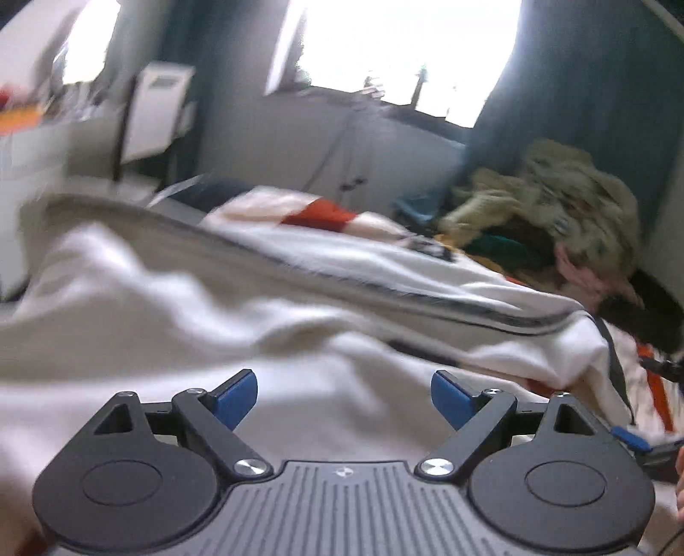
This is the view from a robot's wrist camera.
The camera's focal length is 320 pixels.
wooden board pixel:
no wooden board visible
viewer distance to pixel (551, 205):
117.2 centimeters
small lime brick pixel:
not in frame
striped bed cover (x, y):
(325, 214)
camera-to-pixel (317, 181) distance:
156.7 centimeters
